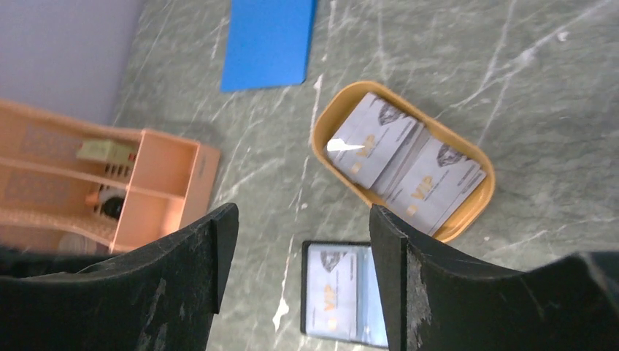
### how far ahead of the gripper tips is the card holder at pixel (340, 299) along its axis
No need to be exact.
0.03 metres

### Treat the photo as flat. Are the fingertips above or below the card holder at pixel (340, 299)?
above

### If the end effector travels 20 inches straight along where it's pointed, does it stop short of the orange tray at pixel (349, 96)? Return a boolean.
false

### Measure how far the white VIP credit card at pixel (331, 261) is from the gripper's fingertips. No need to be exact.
0.22 metres

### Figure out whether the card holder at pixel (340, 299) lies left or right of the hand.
right

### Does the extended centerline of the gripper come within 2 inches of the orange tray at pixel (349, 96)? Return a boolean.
false

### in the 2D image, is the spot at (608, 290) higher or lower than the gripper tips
lower

